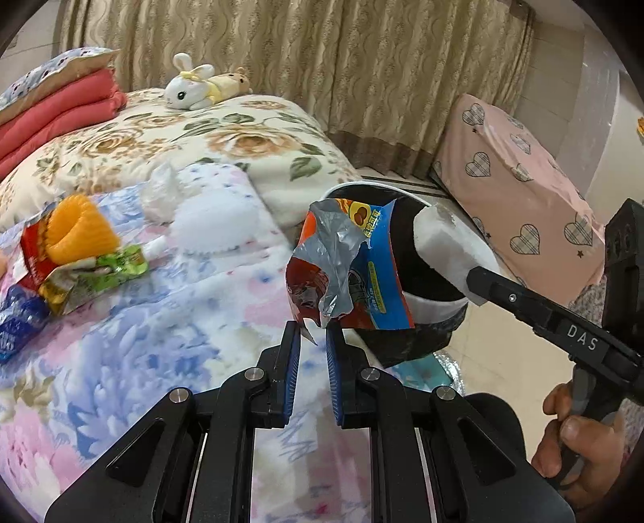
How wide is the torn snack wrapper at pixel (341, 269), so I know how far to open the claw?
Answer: My estimate is 4.6 cm.
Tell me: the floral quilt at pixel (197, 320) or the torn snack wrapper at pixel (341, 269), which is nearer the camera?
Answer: The torn snack wrapper is in front.
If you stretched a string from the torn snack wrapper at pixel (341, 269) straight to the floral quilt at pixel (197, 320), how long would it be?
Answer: They're about 14.0 cm apart.
